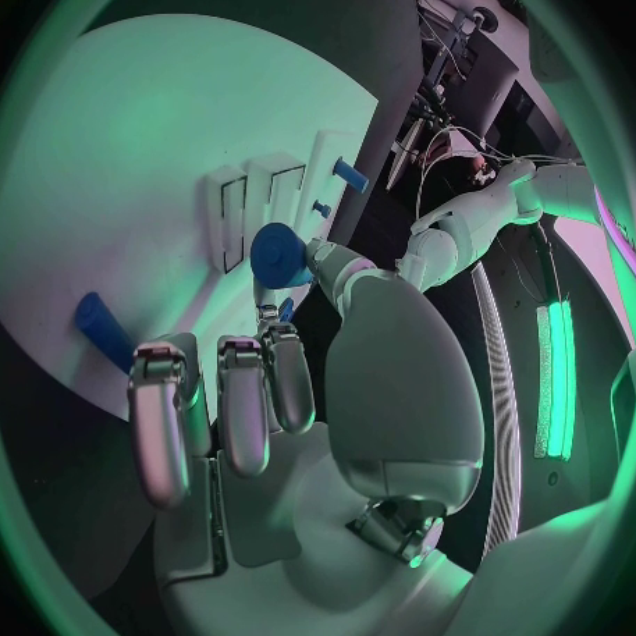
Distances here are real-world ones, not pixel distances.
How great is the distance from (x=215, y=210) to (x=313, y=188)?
0.418 ft

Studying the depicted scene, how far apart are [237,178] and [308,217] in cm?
14.0

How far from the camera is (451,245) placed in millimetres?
275

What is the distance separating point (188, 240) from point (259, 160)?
0.06m

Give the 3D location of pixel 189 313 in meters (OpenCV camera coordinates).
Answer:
(-0.096, -0.002, 0.121)

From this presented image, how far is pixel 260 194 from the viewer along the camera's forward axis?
0.11 m

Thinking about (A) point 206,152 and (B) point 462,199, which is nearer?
(A) point 206,152

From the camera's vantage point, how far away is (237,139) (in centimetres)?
8.1

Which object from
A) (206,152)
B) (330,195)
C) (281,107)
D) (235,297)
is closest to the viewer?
(206,152)

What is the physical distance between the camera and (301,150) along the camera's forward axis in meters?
0.14

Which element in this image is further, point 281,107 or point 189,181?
point 281,107

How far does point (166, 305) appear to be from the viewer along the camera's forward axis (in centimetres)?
9.4

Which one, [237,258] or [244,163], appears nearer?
[244,163]

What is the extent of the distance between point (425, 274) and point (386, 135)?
0.32 metres

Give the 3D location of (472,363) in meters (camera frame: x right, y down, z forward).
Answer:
(1.553, 0.371, 1.496)

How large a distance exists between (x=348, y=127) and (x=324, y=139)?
0.222 ft

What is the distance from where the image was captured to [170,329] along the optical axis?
10.7cm

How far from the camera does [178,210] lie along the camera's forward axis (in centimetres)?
7.4

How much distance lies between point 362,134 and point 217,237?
0.848 feet

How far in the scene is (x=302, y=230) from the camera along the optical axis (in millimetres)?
222

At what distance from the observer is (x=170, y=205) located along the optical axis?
0.07 metres

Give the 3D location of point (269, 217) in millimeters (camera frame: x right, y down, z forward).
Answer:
(-36, -60, 129)

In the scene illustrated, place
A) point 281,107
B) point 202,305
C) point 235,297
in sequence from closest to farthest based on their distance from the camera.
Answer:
1. point 281,107
2. point 202,305
3. point 235,297
